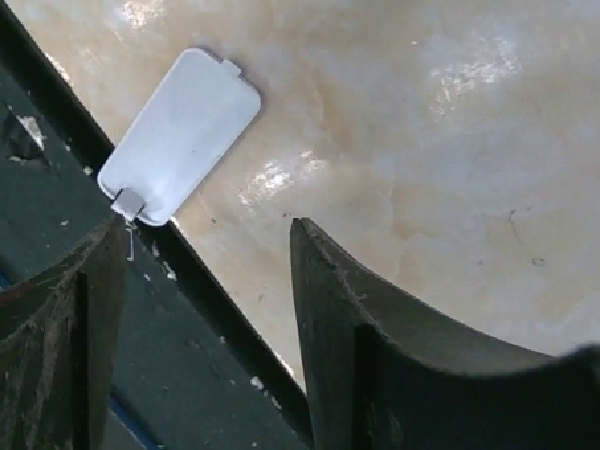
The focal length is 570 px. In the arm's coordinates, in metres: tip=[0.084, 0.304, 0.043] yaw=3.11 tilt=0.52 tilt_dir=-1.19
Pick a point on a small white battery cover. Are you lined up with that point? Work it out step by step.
Small white battery cover: at (180, 136)
Spot straight below the gripper: (233, 176)
Offset right in the image ~ -0.015 m
Offset up in the image ~ 0.013 m
Image right, in the arm's axes = (cos(yaw), sin(yaw)) = (cos(3.11), sin(3.11)) = (-1.000, 0.032)
Image up, in the arm's axes = (-sin(yaw), cos(yaw)) = (-0.032, -1.000)
Move = offset right * image right + offset up * image up = -0.015 * (-1.000, 0.032) + 0.013 * (-0.032, -1.000) = (0.015, -0.013) m
Goal = tip + move = (0.084, 0.304) + (0.015, -0.013) = (0.099, 0.291) m
Length of the move = sqrt(0.015**2 + (-0.013)**2) = 0.01985 m
Lined up (within 0.02 m)? 0.01985 < 0.02, so yes
